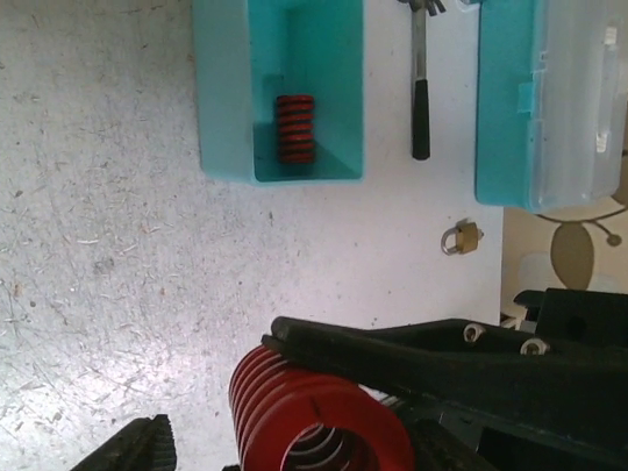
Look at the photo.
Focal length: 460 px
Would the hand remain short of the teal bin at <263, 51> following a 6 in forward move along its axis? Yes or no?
Yes.
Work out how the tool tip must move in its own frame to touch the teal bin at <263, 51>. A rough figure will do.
0.02 m left, 0.08 m up and 0.33 m forward.
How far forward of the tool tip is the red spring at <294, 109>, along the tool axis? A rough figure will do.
0.30 m.
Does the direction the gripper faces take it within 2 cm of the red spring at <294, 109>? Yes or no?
No.
